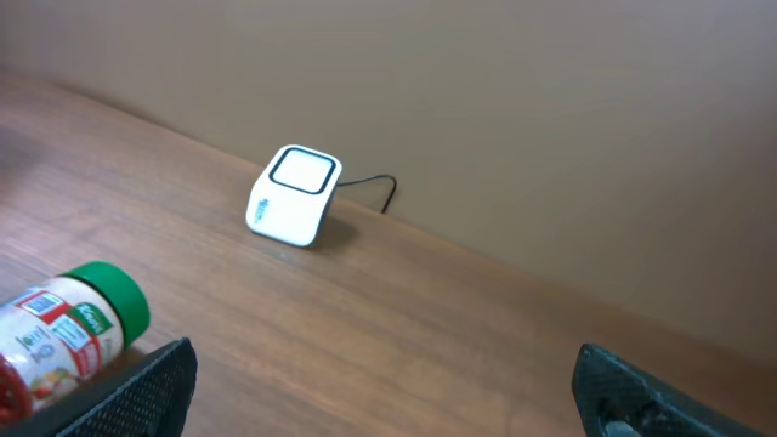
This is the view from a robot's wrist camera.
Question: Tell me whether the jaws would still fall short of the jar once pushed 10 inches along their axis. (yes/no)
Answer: no

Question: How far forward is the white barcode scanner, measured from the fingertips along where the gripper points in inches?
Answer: 14.7 inches

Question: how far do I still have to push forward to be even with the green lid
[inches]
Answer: 5.9 inches

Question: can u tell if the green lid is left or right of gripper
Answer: left

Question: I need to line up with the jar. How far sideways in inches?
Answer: left: 7.3 inches

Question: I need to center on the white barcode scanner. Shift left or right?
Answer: left

